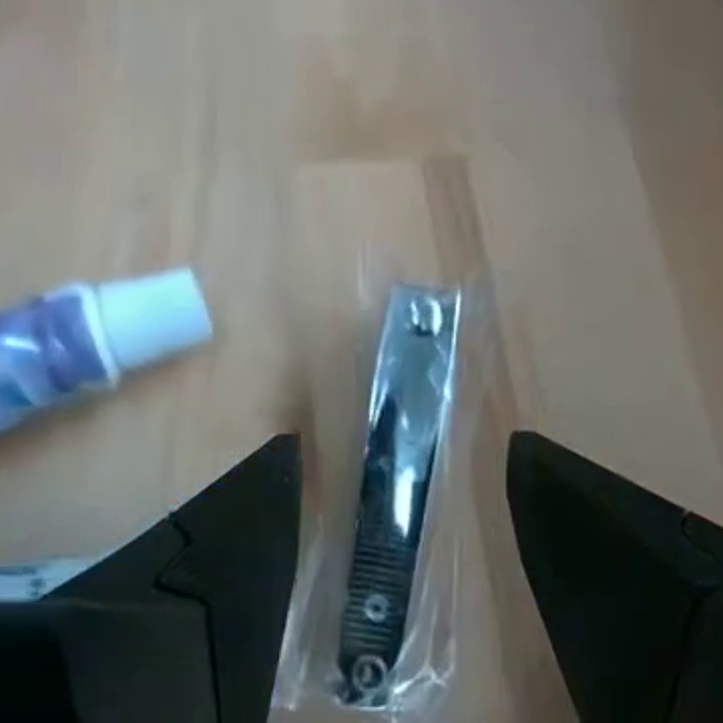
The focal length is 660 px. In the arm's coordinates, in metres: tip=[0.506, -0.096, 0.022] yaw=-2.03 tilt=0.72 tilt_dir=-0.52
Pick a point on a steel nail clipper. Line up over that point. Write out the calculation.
Steel nail clipper: pixel (390, 493)
Spot straight below the gripper: (408, 490)
Error right in the image ≈ -0.003 m
Error up in the image ≈ 0.000 m
Image right, in the arm's axes = (cos(yaw), sin(yaw)) = (cos(-2.03), sin(-2.03)) = (-0.443, -0.896)
Image up, in the arm's axes = (-sin(yaw), cos(yaw)) = (0.896, -0.443)
Move = error right · image right + error up · image up = -0.003 · (-0.443, -0.896) + 0.000 · (0.896, -0.443) = (0.001, 0.003) m
Target = tip + move = (0.506, -0.096) + (0.001, 0.003) = (0.507, -0.093) m
Length of the move = √(0.001² + 0.003²) = 0.003 m
Already lined up (within 0.02 m)? 0.003 < 0.02, so yes
